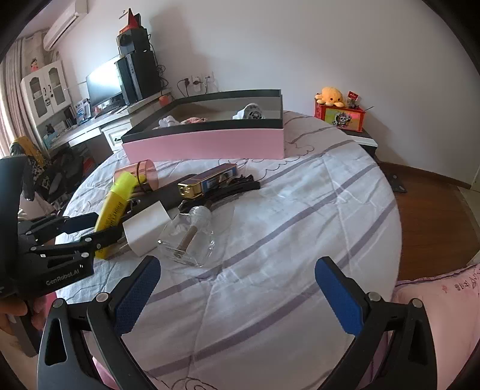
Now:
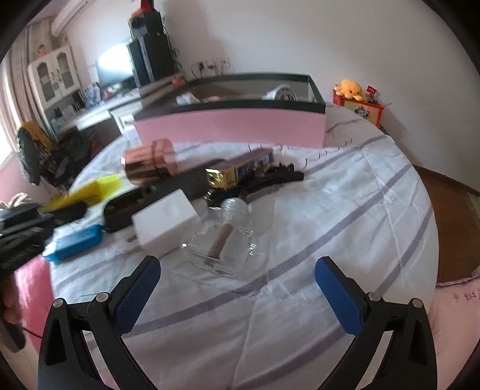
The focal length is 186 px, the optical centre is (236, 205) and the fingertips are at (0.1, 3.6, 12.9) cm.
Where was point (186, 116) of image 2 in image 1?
[165, 138]
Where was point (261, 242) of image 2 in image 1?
[221, 239]
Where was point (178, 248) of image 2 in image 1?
[157, 247]
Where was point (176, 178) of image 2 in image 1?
[157, 192]
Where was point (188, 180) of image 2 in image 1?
[167, 194]
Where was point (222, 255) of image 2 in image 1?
[188, 250]
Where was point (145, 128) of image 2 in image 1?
[132, 148]
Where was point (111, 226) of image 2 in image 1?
[104, 232]
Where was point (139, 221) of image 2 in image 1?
[127, 227]
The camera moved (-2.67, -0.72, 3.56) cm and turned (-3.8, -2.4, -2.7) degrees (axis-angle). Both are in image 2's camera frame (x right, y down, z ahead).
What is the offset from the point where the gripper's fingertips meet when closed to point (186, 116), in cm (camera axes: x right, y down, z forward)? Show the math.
Match in image 1: (165, 138)
Lens distortion: too large to triangulate
Depth by eye ≈ 21.9 cm
Right of the camera ≈ -6.6 cm
Down from the camera ≈ -11.8 cm
From the fingertips = (right, down, depth) - fingertips = (-6.6, -11.8, 21.9) - (0.1, 3.6, 12.9) = (-6.7, -15.4, 9.0) cm
Between the fingers? no
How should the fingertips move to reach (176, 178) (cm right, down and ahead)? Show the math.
Match in image 1: (157, 192)
Lens distortion: too large to triangulate
Depth by eye ≈ 18.0 cm
Right of the camera ≈ -6.0 cm
Down from the camera ≈ -2.8 cm
From the fingertips = (right, down, depth) - fingertips = (-6.0, -2.8, 18.0) - (0.1, 3.6, 12.9) = (-6.1, -6.4, 5.1) cm
Between the fingers? no
